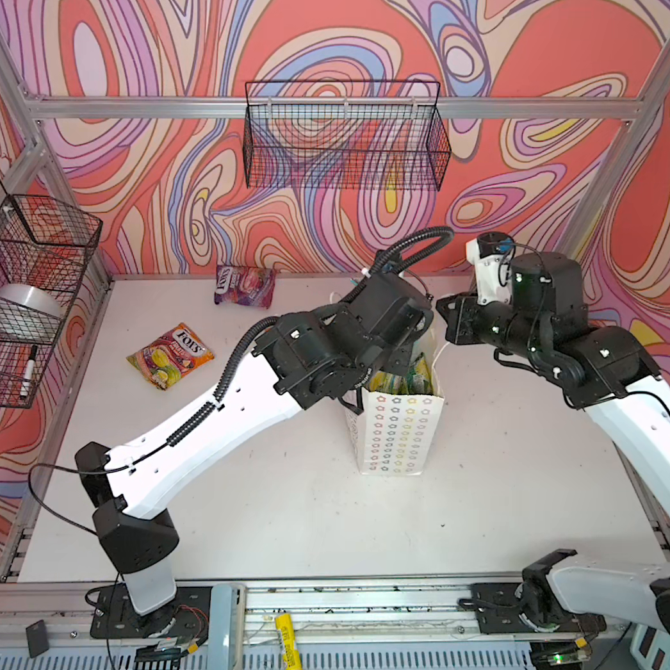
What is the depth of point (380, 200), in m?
1.126
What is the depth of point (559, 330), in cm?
50.5
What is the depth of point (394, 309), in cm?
45.0
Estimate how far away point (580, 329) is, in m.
0.515
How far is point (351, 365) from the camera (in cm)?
46.3
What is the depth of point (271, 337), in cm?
44.9
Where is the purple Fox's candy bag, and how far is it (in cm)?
(258, 289), 117.5 cm
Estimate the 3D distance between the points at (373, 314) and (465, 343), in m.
0.222
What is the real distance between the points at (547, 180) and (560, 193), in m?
0.060
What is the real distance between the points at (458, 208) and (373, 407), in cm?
63.9
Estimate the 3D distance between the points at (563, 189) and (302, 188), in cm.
61.2
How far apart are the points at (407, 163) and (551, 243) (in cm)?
47.3
